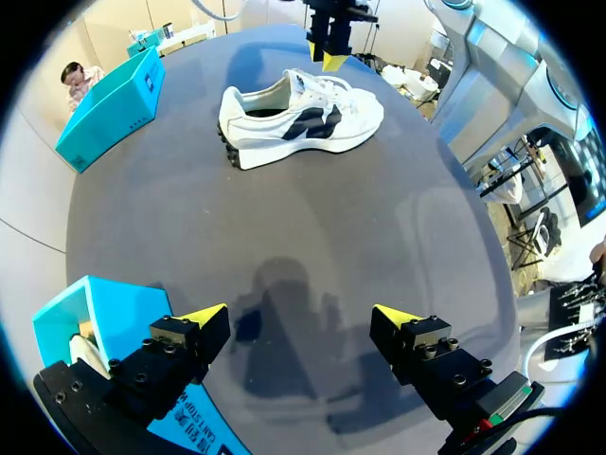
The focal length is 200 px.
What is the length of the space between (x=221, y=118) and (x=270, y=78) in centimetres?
29.0

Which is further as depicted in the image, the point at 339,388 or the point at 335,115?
the point at 335,115

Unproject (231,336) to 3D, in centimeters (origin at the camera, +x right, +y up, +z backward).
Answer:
(-8.9, -13.4, -22.0)

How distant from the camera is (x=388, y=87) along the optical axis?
420mm

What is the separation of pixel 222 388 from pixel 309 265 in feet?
0.70

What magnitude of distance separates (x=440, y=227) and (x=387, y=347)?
29.6 centimetres

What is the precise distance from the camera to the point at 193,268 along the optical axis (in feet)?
0.80

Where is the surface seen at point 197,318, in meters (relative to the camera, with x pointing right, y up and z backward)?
(-0.051, -0.042, -0.083)

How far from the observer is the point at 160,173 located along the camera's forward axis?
286 mm

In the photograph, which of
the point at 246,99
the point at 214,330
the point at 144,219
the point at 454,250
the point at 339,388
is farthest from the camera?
the point at 454,250

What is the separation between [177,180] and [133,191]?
10.7 cm

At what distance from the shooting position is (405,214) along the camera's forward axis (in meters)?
0.29

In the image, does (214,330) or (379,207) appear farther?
(379,207)

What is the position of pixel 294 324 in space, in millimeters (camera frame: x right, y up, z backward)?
(-8, -116, -232)

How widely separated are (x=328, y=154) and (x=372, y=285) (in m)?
0.22

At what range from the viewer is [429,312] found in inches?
9.63

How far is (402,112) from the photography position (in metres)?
0.38

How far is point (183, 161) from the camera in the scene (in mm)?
295

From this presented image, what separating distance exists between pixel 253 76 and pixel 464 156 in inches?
31.83

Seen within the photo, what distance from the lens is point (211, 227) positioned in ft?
0.86

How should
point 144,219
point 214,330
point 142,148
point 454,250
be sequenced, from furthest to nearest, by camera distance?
1. point 142,148
2. point 454,250
3. point 144,219
4. point 214,330

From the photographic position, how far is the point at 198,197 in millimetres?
275

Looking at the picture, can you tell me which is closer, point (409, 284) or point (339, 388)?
point (339, 388)
